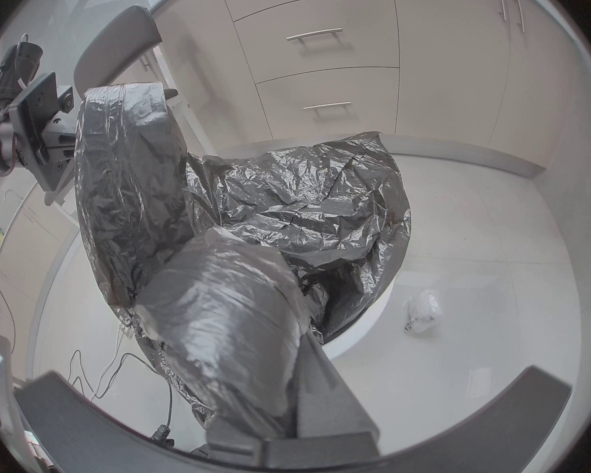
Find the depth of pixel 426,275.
Roughly 13.7 in from the viewpoint.
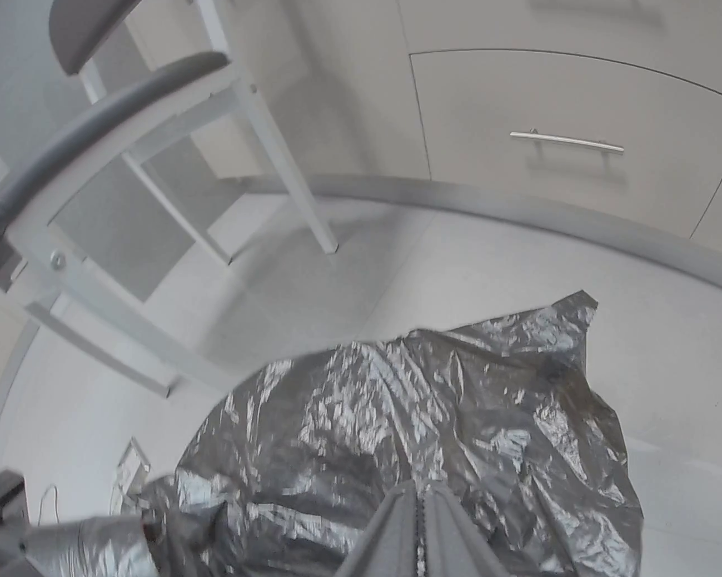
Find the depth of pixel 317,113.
Roughly 21.5 in from the viewpoint.
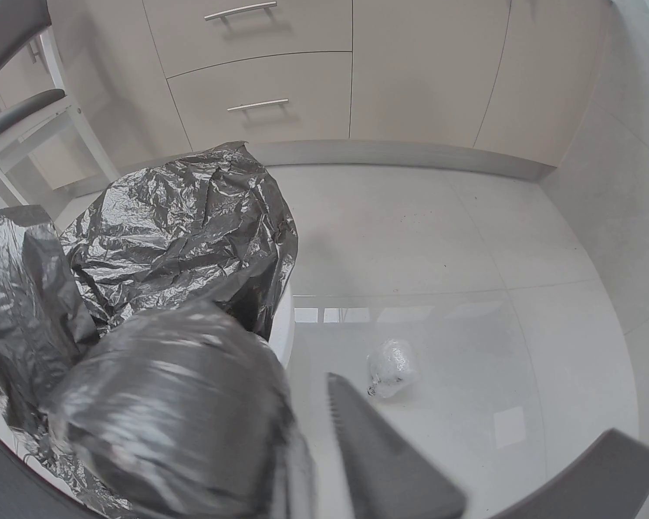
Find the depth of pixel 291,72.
Roughly 16.5 in from the viewpoint.
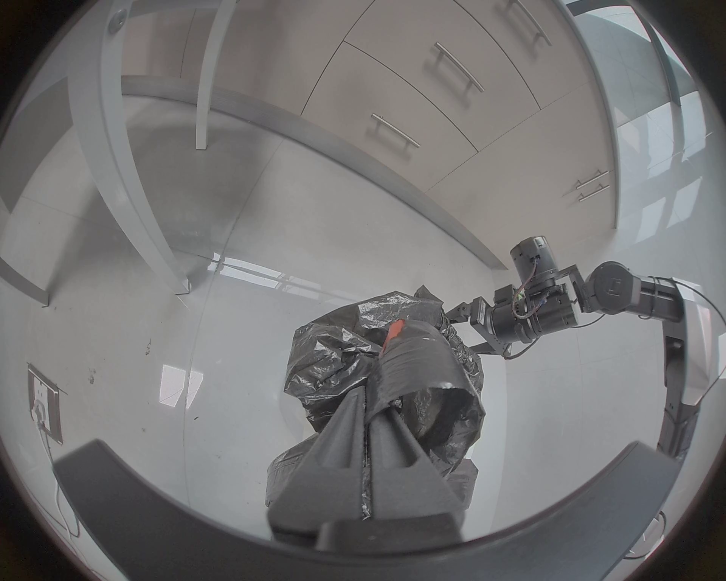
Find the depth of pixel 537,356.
Roughly 28.9 in from the viewpoint.
